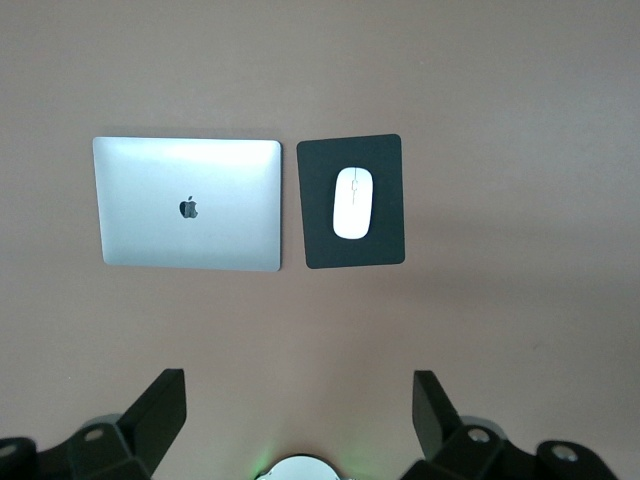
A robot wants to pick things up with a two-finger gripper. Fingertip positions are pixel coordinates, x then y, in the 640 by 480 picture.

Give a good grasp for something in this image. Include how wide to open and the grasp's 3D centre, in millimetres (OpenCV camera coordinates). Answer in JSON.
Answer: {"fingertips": [[328, 202], [376, 205]], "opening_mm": 78, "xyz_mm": [47, -65, 623]}

